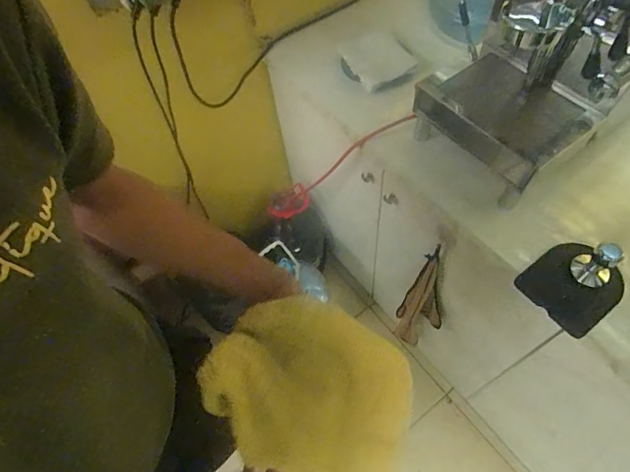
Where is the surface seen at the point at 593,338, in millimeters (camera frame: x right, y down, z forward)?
(444, 164, 650)

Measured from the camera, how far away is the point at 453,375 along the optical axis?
128.4 centimetres

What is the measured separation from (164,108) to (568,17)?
0.784m

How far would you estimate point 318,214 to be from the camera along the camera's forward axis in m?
1.433

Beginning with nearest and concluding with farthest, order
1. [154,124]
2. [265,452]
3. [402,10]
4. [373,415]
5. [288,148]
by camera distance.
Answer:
[265,452]
[373,415]
[154,124]
[402,10]
[288,148]

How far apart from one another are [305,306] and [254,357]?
0.269 ft

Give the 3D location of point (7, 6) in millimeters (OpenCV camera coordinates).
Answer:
(-149, -111, 203)

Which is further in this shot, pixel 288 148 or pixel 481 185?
pixel 288 148

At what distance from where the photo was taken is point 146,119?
3.005 feet

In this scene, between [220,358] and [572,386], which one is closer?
[220,358]

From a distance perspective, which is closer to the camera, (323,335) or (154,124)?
(323,335)

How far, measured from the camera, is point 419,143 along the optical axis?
2.815 feet

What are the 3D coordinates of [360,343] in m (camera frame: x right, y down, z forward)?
(0.052, 0.125, 0.475)

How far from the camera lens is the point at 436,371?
1.336 m

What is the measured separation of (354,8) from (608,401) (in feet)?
3.398

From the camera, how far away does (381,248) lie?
121.1cm

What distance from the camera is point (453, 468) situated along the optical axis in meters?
1.323

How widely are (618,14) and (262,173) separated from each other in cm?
98.1

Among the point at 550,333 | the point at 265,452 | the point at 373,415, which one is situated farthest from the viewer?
the point at 550,333

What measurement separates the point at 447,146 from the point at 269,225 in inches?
28.06

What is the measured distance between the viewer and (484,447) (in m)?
1.332

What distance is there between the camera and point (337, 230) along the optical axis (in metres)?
1.387

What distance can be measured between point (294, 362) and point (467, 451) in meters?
1.168
